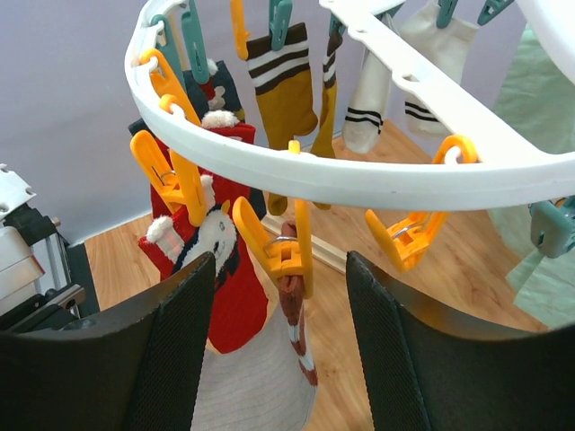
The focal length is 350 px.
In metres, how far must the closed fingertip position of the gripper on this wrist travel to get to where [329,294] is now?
0.440

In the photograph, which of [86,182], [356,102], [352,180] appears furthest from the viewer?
[86,182]

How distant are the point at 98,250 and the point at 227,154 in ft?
2.007

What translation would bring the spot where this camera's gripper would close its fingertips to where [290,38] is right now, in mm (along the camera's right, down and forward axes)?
(9, -206, 216)

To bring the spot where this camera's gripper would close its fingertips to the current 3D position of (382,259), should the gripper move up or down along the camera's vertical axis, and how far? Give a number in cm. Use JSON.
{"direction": "down", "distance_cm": 5.8}

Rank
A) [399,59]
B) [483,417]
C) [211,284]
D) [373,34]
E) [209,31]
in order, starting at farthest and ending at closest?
[209,31] > [373,34] > [399,59] > [211,284] > [483,417]

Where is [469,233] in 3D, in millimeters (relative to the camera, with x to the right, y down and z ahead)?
(339, 36, 630)

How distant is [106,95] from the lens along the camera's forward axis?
53.1 centimetres

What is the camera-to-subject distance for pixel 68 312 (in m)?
0.179

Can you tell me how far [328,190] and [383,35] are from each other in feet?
0.402

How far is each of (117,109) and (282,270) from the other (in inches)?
20.47

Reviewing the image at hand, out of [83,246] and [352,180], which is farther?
[83,246]

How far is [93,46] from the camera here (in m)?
0.477

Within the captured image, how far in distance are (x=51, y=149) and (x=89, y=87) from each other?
12.1 centimetres

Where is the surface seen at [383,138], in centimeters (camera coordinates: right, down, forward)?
(22.6, -17.1, 78.8)

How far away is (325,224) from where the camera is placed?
65.2 centimetres

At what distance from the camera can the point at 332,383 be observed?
19.16 inches

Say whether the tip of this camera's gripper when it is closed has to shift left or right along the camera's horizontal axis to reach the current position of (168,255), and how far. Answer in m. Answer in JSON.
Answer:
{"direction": "left", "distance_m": 0.060}

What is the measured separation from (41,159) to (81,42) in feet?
0.654

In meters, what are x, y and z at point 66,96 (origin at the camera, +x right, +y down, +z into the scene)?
(-0.317, -0.172, 0.504)

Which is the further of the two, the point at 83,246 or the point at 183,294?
the point at 83,246

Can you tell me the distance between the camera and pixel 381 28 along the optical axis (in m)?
0.188

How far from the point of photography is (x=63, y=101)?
0.506 metres

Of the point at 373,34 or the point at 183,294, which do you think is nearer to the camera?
the point at 183,294

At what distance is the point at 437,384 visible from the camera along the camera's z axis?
6.3 cm

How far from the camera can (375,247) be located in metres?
0.619

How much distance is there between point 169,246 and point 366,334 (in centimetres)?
11.2
